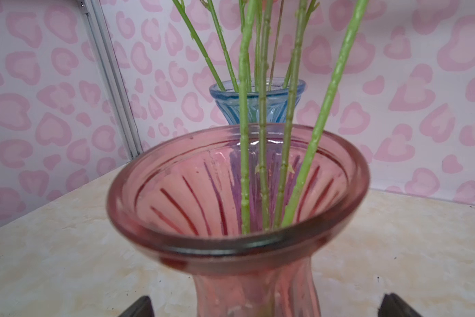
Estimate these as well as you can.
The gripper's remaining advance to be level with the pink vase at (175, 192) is 0.036m.
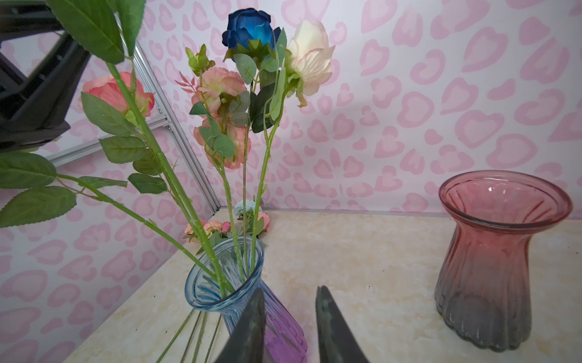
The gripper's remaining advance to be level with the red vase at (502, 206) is 0.138m.
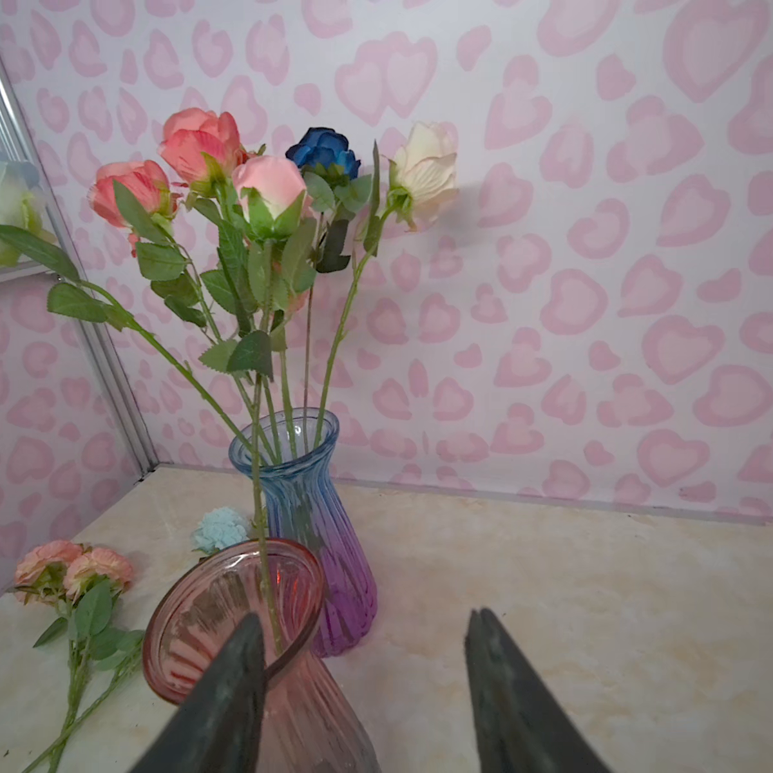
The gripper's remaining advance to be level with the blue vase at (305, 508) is 0.239m.
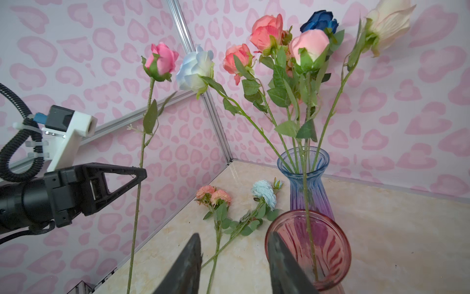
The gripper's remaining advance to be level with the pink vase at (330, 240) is 0.077m.
